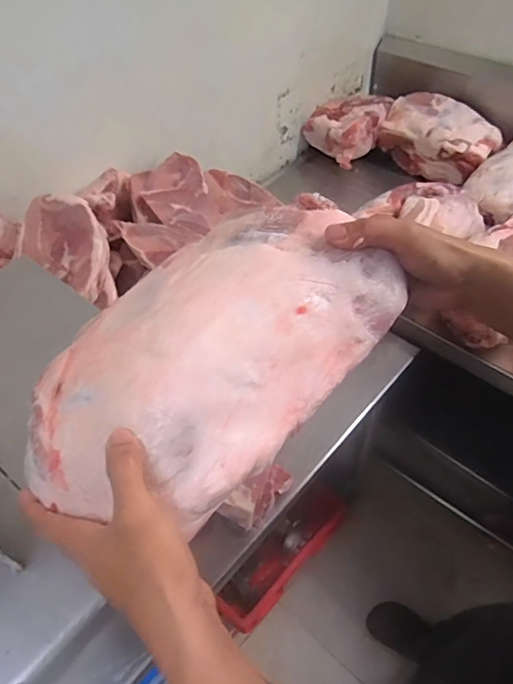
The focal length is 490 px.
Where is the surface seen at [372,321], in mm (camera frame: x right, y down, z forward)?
(88, -15, 373)

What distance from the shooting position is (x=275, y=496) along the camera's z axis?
78.8 cm

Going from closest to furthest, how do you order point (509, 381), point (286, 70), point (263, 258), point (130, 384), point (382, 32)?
point (130, 384), point (263, 258), point (509, 381), point (286, 70), point (382, 32)

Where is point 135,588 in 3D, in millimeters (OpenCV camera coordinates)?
(-70, 142, 281)

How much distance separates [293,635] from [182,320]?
1.406m

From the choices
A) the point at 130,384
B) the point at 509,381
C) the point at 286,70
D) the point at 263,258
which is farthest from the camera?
the point at 286,70

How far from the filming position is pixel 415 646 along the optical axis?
1.404 m

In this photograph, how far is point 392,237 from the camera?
0.373m

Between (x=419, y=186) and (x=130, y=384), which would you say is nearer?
(x=130, y=384)

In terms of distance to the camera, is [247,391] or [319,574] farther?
[319,574]

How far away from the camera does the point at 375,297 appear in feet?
1.242

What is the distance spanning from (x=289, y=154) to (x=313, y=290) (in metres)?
1.190

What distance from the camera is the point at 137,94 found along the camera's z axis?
1.173 m

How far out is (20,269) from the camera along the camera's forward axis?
2.014 ft

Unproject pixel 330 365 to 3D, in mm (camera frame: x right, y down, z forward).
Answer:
(54, 18, 358)

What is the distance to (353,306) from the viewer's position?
37.1 centimetres

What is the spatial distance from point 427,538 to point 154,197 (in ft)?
4.311

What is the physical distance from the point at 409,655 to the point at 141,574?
1446 mm

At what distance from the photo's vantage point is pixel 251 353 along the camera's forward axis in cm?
33.6

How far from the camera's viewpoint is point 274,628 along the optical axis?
56.33 inches

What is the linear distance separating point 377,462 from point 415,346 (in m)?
0.698

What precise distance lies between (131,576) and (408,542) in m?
1.472

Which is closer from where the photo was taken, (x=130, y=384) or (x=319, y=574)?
(x=130, y=384)
